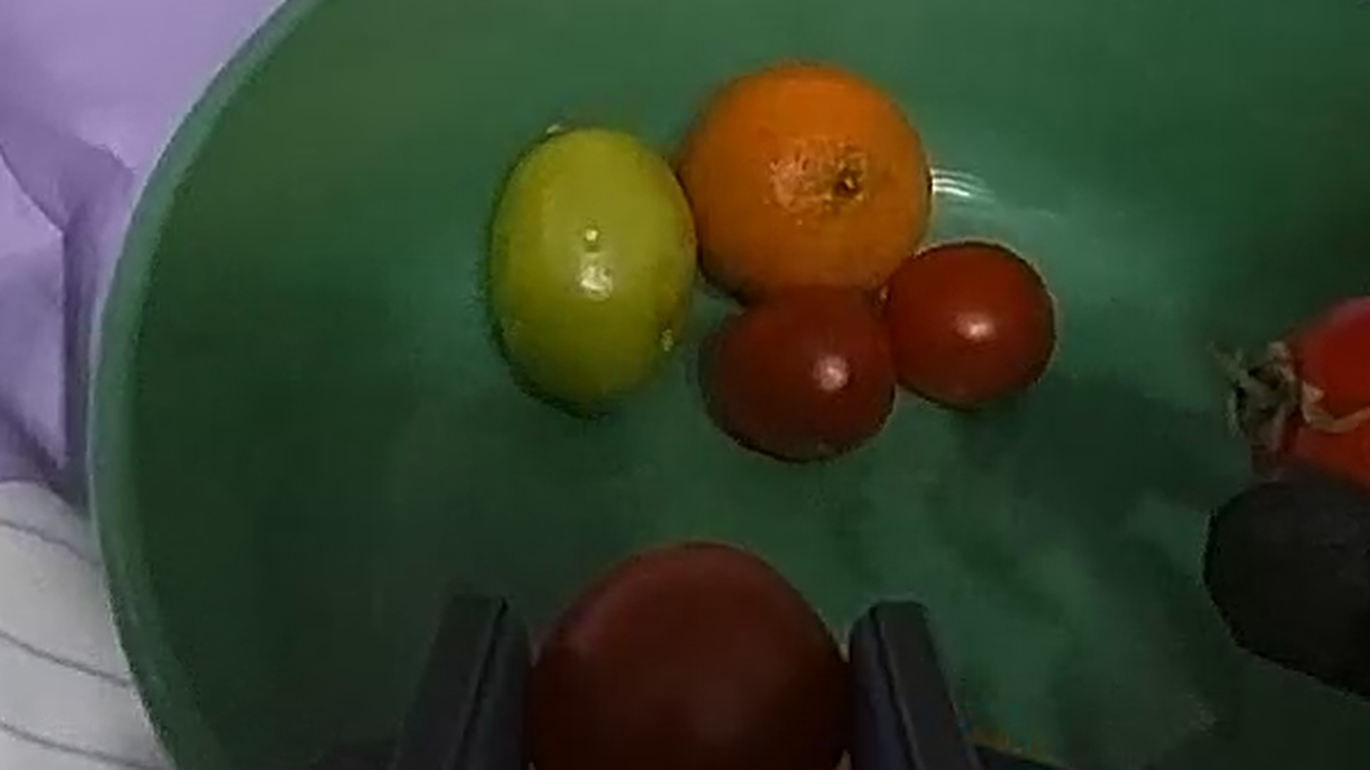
Q: Going by the picture, should the green bowl at (337, 262) be shifted right or left to make it less off-centre?
A: right
Q: If you cut the photo in half but wanted to keep the part of the green bowl at (337, 262), which half would you throw away, left or right?
A: right
Q: If you convert top-origin pixel y to y-up coordinates using y' = height - y, which has the larger y', the dark red tomato at (686, 702) or the orange mandarin at (807, 182)?
A: the orange mandarin
